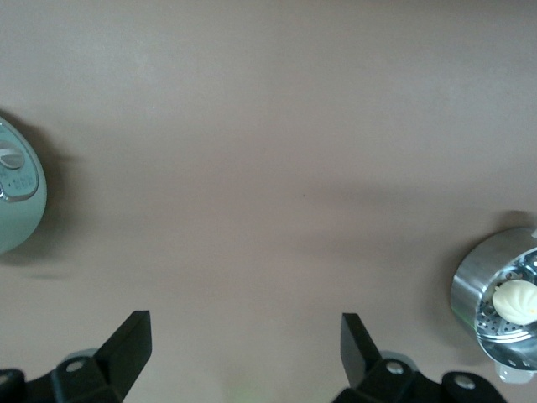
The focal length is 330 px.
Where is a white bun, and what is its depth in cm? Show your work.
Pixel: (517, 300)
Edge pixels: (514, 280), (514, 323)
Size in the image = 323 − 280 = 43 px
Physical size ≈ 7.8 cm
Distance = focal length × physical size ÷ size in the image = 330 × 7.8 ÷ 43 = 59.9 cm
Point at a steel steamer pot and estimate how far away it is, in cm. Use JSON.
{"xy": [470, 298], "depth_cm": 53.7}
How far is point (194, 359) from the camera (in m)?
0.627
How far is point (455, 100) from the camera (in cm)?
50.7
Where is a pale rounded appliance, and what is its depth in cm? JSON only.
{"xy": [17, 197], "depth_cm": 44.3}
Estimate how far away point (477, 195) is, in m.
0.548
